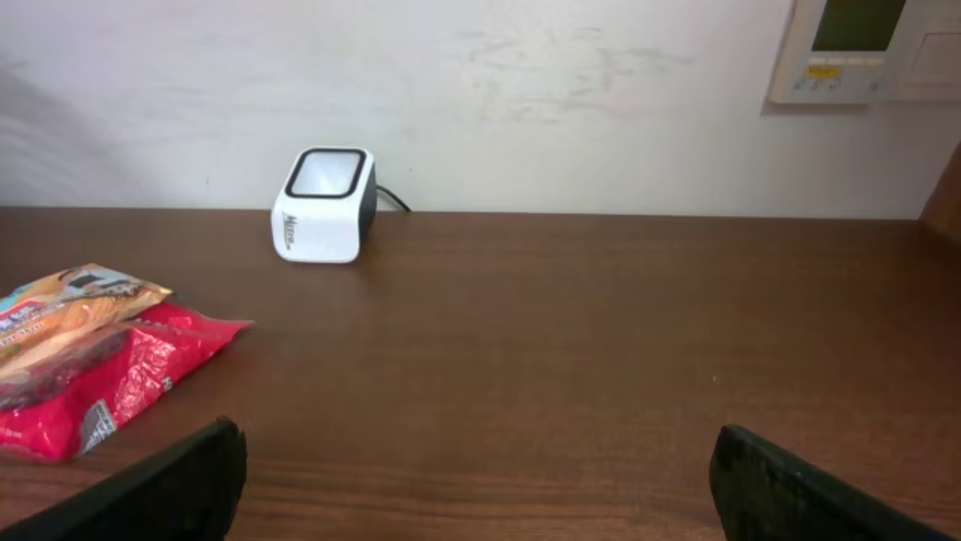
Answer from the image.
Distance from the end of the fingers to the yellow printed snack bag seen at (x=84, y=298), please. No need to be exact.
40 cm from the fingertips.
